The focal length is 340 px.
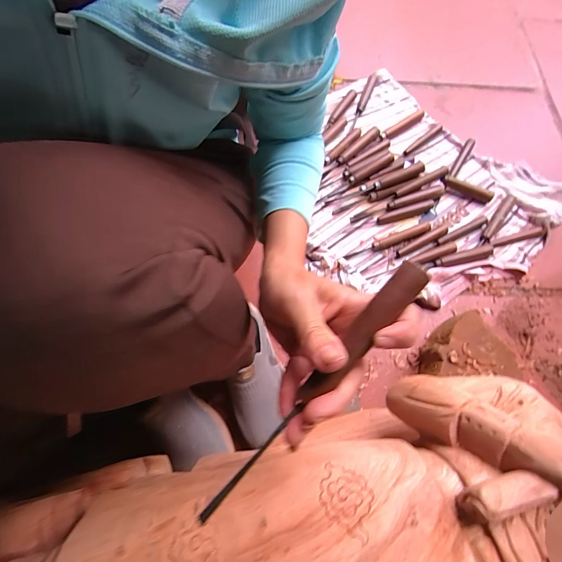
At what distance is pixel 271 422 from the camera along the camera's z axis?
0.440 meters

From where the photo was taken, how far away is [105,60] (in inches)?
7.05

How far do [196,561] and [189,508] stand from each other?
1.29 inches

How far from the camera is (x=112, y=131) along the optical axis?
221 mm

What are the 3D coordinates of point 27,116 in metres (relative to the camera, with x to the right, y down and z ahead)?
(-0.137, -0.089, 0.182)

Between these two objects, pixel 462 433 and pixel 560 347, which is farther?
pixel 560 347

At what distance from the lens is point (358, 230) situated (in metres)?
0.635

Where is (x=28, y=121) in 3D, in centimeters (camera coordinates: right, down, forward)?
(-13.9, -8.8, 18.5)

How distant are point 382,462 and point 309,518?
74mm

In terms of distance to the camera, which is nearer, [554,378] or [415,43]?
[554,378]

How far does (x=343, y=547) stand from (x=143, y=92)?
33.0 cm

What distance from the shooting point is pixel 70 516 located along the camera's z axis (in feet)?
0.968

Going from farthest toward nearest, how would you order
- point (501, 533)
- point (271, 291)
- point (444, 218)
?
point (444, 218) → point (501, 533) → point (271, 291)

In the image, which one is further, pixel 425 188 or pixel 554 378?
pixel 425 188

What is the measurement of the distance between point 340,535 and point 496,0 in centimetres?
170.8

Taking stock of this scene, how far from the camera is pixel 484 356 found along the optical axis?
48.2cm

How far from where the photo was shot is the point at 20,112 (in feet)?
0.584

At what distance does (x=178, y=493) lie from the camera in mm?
268

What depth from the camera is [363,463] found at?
27.4cm

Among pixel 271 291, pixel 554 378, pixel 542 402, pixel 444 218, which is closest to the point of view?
pixel 271 291

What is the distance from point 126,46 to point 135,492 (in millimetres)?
320

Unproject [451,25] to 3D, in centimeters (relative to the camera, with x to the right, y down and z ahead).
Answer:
(63.9, -95.8, 125.7)

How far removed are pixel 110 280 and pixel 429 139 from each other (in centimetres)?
79.6
